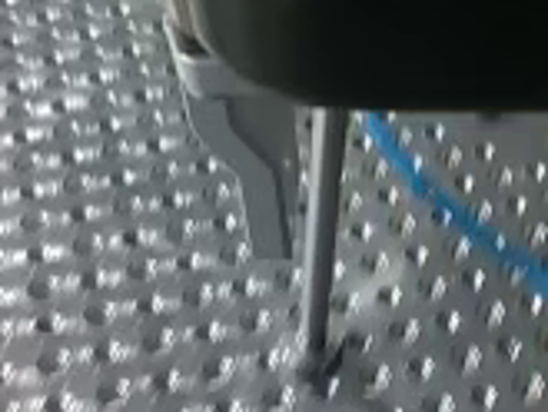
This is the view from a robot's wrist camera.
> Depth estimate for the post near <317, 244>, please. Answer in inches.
Somewhere near 10.2 in.
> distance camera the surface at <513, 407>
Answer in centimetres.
28.1 cm from the camera.
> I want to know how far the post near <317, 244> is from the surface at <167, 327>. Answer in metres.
About 0.064 m.
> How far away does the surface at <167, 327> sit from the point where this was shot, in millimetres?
It's about 301 mm away.
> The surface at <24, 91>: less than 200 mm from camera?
nope
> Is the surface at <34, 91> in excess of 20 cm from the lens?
yep
